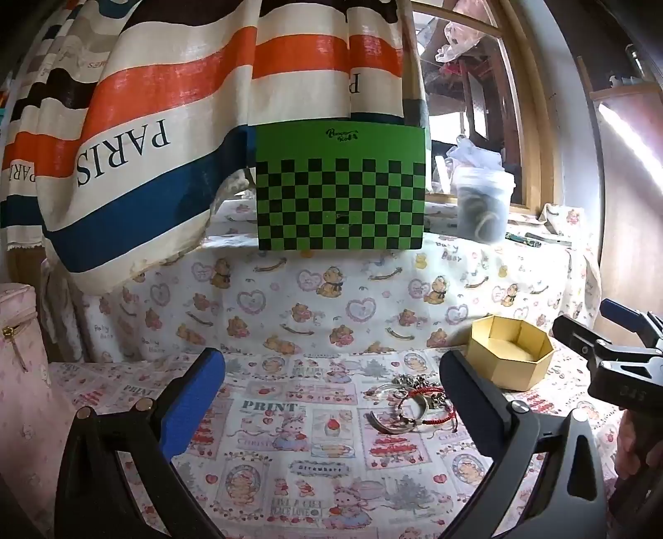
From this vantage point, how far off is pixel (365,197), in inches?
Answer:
Roughly 9.4 in.
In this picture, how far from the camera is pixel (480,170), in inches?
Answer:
The camera is 10.7 in from pixel (480,170).
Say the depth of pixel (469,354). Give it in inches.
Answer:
Estimated at 10.4 in.
